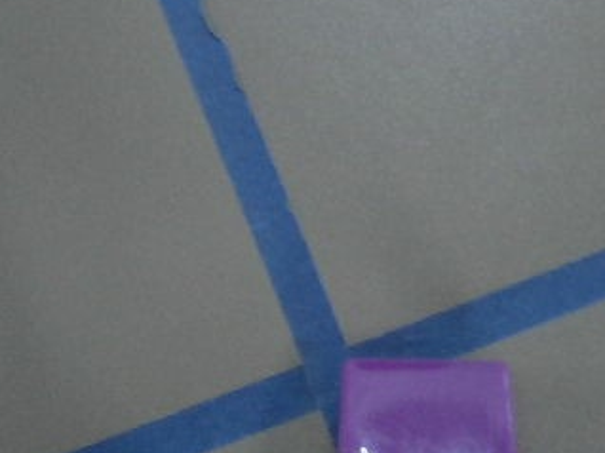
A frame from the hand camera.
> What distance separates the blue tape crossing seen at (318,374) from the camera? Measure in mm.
182 millimetres
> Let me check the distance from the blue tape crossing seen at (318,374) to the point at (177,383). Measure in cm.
2.9 centimetres
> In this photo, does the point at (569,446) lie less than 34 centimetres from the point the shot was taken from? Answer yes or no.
yes
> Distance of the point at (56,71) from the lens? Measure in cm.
20.2 centimetres
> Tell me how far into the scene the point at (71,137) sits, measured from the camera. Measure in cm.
19.8 centimetres
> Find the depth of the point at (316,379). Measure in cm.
18.1 centimetres
